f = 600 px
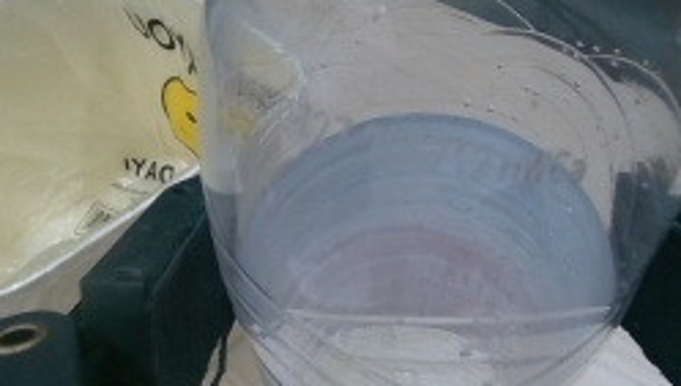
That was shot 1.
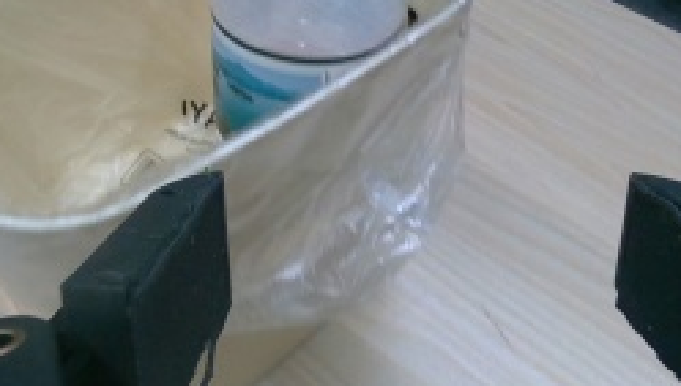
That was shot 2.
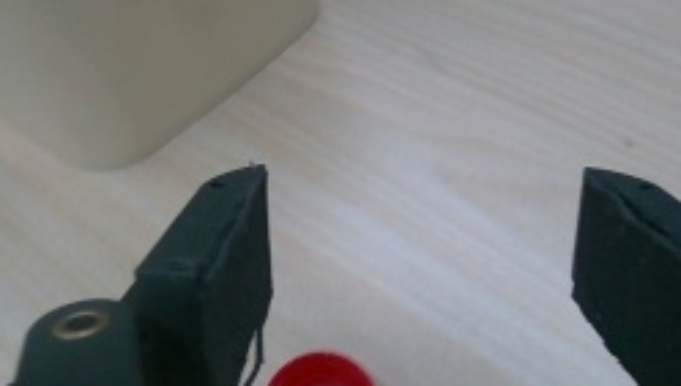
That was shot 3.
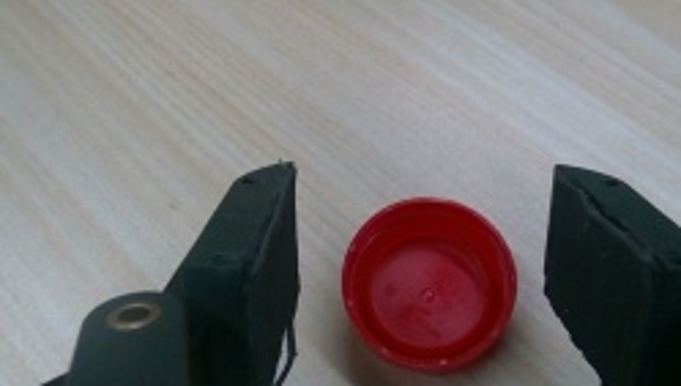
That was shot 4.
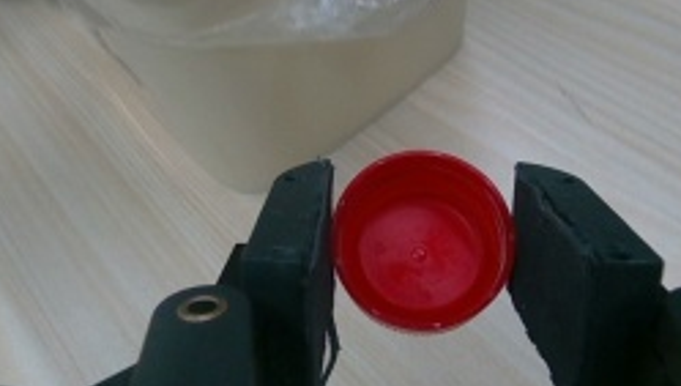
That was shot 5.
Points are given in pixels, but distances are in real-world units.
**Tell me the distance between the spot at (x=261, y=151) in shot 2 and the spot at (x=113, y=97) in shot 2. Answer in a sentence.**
The direct distance between the spot at (x=261, y=151) in shot 2 and the spot at (x=113, y=97) in shot 2 works out to 0.181 m.

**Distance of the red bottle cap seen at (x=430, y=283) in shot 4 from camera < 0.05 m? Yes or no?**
No.

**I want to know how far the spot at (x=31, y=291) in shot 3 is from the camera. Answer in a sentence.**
From the lens, the spot at (x=31, y=291) in shot 3 is about 0.204 m away.

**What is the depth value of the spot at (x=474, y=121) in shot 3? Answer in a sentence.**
The distance between the camera and the spot at (x=474, y=121) in shot 3 comes out to 0.239 m.

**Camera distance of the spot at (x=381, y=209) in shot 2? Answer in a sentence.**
From where the picture was taken, the spot at (x=381, y=209) in shot 2 is about 0.189 m away.

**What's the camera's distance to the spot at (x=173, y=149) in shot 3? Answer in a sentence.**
The distance between the lens and the spot at (x=173, y=149) in shot 3 is 0.238 m.

